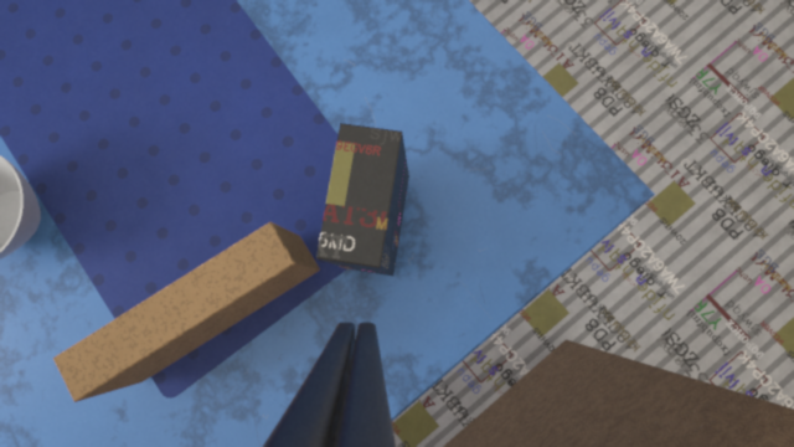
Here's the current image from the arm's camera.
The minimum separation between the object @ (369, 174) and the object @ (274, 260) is 1.9 cm.
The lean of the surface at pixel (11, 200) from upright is 90°.
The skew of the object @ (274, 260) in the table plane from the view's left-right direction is 32°.
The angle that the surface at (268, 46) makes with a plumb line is 83°.
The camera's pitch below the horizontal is 81°.
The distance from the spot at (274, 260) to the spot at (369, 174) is 7.7 cm.
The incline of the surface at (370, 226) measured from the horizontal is 0°.
